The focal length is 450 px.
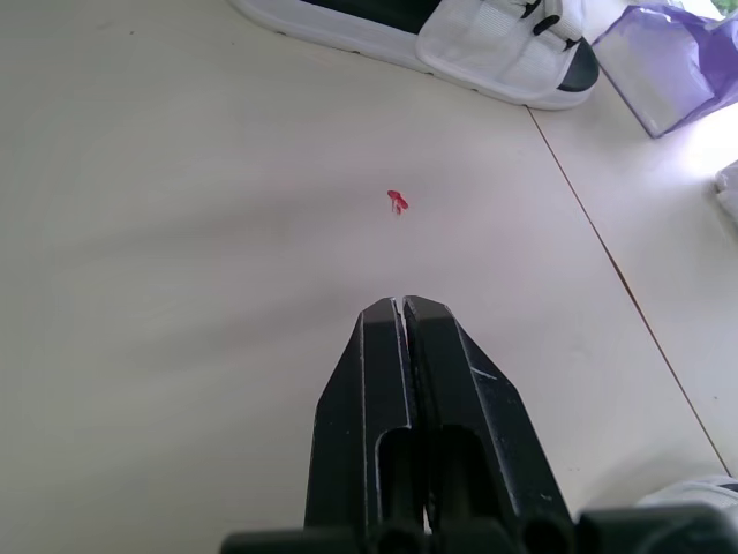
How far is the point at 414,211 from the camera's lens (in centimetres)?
23.8

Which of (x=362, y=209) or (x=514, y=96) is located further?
(x=514, y=96)

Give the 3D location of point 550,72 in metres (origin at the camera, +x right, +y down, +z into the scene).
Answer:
(0.119, -0.138, 0.298)

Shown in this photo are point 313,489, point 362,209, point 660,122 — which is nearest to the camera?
point 313,489

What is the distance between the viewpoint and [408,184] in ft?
0.794

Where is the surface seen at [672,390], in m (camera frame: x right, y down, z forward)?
(0.186, 0.070, 0.275)

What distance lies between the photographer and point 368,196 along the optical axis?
0.750 feet

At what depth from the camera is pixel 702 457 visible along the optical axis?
0.265 m

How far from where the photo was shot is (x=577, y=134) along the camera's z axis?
323 millimetres

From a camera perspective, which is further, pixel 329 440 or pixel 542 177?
pixel 542 177

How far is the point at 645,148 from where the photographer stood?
0.358m

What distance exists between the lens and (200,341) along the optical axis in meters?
0.164

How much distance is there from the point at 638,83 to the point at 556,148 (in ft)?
0.440

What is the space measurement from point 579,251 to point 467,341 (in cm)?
23.7

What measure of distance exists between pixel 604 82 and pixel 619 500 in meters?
0.319

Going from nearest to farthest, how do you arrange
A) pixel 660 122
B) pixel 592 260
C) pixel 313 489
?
pixel 313 489 → pixel 592 260 → pixel 660 122

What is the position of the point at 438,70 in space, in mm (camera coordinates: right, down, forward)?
(41, -128, 275)

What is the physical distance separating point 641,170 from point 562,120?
0.081m

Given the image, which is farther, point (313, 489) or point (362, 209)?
point (362, 209)

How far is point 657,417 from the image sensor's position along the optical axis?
0.262 m

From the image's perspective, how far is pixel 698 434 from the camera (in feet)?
0.887

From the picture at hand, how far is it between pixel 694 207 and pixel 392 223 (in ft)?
0.921

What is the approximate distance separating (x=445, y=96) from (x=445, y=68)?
1.9cm
